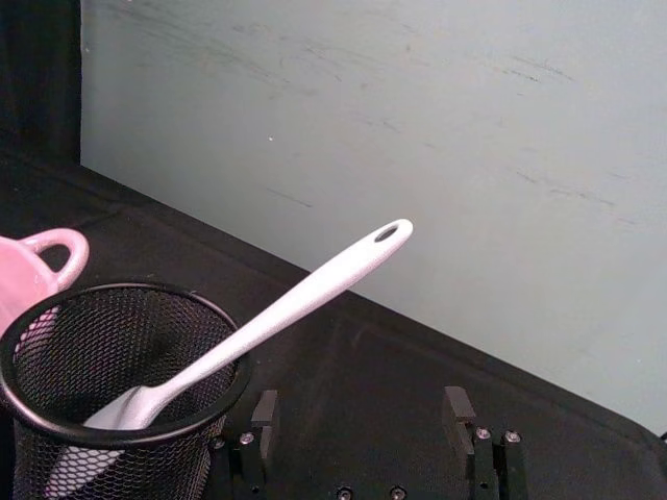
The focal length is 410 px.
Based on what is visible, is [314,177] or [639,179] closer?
[639,179]

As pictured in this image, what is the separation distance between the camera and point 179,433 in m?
0.139

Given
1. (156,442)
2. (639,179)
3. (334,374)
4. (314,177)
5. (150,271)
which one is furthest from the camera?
(314,177)

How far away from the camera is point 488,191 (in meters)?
0.659

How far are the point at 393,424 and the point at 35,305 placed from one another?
0.799 feet

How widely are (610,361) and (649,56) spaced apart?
0.481 metres

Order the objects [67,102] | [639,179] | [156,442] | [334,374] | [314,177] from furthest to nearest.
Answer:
[67,102] > [314,177] > [639,179] > [334,374] > [156,442]

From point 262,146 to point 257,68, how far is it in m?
0.132

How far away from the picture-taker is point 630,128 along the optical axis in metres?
0.571

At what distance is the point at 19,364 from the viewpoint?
0.515 ft

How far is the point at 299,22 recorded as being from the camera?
0.652 m

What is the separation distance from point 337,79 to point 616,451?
602 millimetres

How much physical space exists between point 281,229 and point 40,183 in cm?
42.4

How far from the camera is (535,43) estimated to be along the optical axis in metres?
0.569

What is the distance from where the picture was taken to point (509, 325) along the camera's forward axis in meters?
0.733

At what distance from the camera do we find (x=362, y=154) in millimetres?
700

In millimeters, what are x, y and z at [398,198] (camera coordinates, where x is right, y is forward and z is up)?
(113, 708, 90)

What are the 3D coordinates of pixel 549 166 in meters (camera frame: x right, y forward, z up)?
(0.328, 0.618, 0.128)

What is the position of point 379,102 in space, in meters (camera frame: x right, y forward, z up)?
(0.075, 0.660, 0.239)

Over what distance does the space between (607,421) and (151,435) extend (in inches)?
16.18

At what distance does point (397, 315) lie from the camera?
429mm

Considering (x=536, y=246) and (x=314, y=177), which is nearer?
(x=536, y=246)
